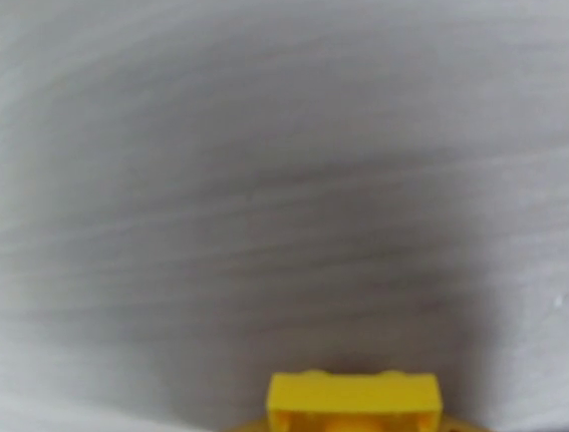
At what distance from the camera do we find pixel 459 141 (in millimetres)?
62

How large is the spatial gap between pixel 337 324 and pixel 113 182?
0.051 meters

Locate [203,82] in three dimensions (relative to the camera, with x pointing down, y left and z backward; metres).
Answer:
(-0.022, 0.014, -0.066)

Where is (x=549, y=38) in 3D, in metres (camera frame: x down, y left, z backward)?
(-0.030, -0.042, -0.053)

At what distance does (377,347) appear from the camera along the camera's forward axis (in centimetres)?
7.9

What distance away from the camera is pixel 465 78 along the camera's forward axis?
0.059 m

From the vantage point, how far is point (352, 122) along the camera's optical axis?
6.4 cm

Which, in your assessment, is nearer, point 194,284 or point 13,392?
point 194,284

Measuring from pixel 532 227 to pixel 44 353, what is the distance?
124 mm

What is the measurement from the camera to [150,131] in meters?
0.070

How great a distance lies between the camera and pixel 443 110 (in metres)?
0.061

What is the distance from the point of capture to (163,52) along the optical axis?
65mm

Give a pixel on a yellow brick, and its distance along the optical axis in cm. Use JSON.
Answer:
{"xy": [356, 420], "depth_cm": 6.7}

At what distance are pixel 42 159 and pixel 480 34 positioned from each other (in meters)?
0.086

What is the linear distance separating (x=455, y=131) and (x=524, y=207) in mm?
19

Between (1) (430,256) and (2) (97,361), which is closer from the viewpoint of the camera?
(1) (430,256)

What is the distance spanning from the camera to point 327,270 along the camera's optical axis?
74 millimetres

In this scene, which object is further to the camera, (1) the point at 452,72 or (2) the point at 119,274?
(2) the point at 119,274
